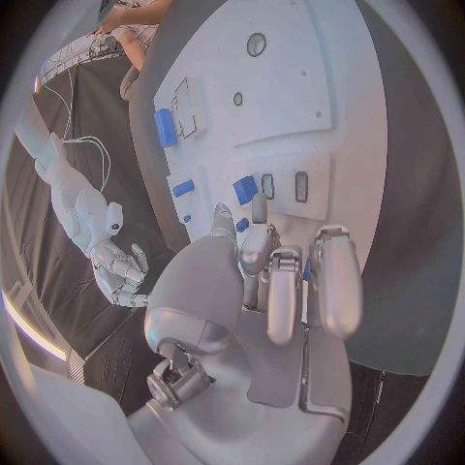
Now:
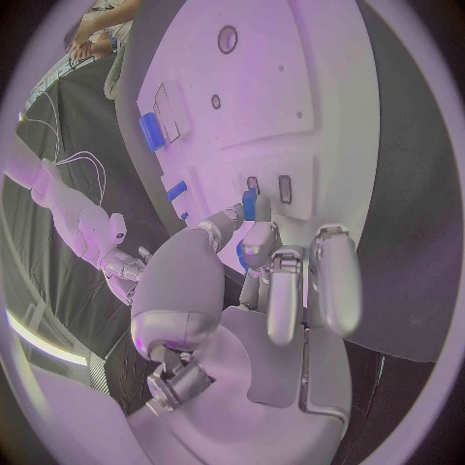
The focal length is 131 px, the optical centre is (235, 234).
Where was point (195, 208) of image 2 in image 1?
[200, 210]
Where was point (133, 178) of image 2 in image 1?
[136, 181]
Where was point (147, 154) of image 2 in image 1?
[156, 152]
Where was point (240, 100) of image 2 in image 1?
[263, 98]
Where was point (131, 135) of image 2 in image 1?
[141, 133]
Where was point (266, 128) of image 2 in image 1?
[286, 125]
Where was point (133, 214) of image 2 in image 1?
[131, 217]
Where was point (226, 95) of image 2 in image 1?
[248, 94]
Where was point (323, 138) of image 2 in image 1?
[338, 138]
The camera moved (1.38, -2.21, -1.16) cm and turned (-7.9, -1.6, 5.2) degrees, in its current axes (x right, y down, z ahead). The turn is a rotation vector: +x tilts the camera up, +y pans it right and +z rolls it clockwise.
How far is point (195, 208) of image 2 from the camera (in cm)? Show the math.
In image 1: (200, 210)
Lens distortion: too large to triangulate
Estimated depth ≈ 24.8 cm
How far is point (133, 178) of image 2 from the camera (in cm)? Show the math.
In image 1: (136, 181)
Lens distortion: too large to triangulate
Estimated depth ≈ 79.7 cm
